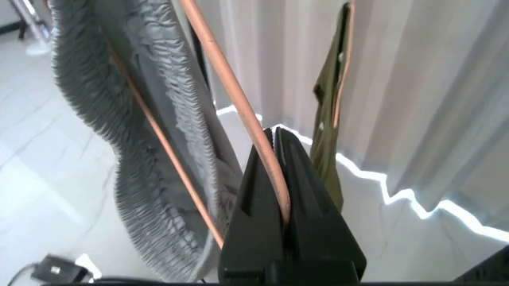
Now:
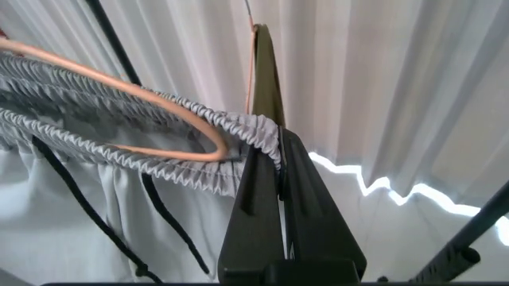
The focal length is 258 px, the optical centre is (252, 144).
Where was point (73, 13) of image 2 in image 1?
out of view
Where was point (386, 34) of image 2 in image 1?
[442, 41]
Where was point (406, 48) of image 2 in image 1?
[461, 57]
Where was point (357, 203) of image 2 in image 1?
[378, 210]
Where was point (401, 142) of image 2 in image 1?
[435, 154]
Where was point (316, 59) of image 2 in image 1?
[363, 58]
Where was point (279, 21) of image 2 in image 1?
[331, 16]
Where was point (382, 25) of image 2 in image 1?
[441, 31]
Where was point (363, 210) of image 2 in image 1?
[383, 218]
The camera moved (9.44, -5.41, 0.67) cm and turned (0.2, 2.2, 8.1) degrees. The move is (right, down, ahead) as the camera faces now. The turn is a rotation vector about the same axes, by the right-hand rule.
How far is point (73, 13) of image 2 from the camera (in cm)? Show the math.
In image 1: out of view, so can't triangulate
Depth by eye ~ 162.3 cm
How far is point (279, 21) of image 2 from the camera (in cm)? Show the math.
In image 1: (331, 16)
Lens distortion: small
Without the rotation = (331, 16) rotated by (-0.2, -2.2, -8.1) degrees = (302, 9)
Disparity in x = 302 - 279 = 23 px
Pixels from centre = 302 - 252 = 50 px
Depth = (focal length * move right - pixels from centre * move ahead) / disparity = (258 * 9.44 - 50 * 0.67) / 23 = (2435.52 - 33.5) / 23 = 2402.02 / 23 = 104.4 cm
